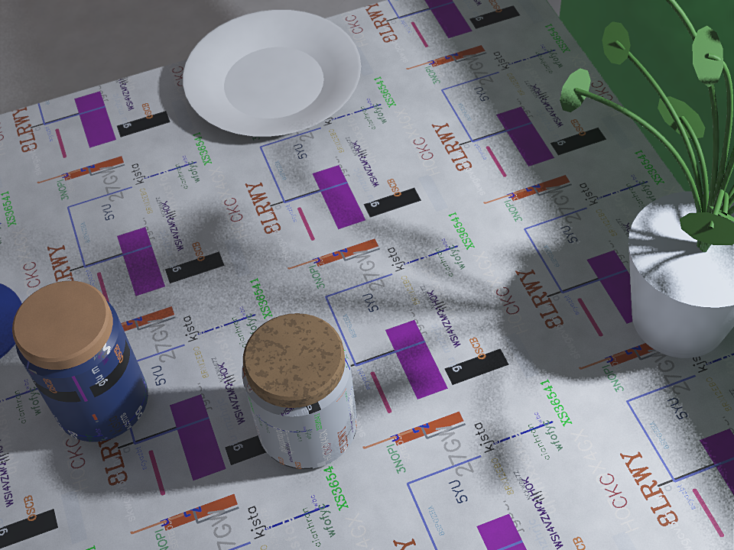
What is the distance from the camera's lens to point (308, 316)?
823 millimetres

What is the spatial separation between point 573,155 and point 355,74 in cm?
23.1

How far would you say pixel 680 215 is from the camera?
34.46 inches

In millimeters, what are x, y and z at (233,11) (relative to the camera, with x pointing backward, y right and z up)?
(-2213, -267, 529)

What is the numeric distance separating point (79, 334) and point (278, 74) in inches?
16.67

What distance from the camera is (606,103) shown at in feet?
2.582

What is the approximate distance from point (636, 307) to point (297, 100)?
0.408 m

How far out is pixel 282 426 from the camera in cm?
81.4

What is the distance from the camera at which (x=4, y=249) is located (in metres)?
1.020

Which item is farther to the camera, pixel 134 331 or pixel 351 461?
pixel 134 331

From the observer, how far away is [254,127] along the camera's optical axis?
1073 millimetres

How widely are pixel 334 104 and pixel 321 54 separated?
82mm

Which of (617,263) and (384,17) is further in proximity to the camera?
(384,17)

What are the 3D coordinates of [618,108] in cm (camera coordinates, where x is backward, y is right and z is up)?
(-78.5, 17.9, 11.9)

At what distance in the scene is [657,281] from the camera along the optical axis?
33.07 inches

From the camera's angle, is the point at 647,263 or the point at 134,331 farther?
the point at 134,331

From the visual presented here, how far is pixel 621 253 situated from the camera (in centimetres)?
98.1

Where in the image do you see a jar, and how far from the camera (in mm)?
(80, 360), 805 mm
